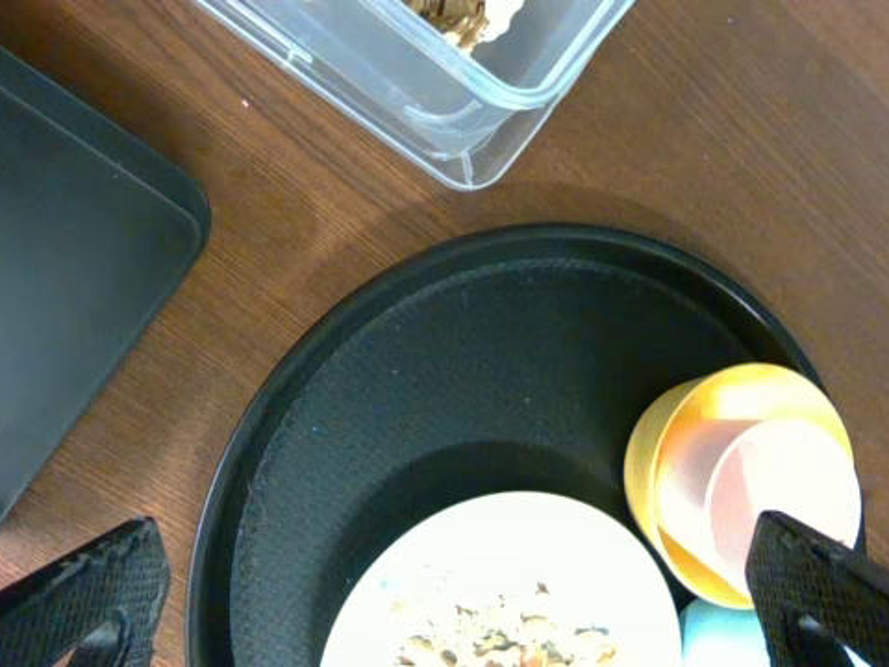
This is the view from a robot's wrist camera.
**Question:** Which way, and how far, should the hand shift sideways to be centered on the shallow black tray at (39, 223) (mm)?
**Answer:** Left by 184 mm

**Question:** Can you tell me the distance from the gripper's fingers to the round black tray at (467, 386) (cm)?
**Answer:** About 21.3 cm

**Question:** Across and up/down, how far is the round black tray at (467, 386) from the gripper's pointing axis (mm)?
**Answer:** Right by 3 mm and down by 87 mm

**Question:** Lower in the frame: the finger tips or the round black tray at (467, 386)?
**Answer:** The finger tips

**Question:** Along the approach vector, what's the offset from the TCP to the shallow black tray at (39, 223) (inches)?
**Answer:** About 7.2 in

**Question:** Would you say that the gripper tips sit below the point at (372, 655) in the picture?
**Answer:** No

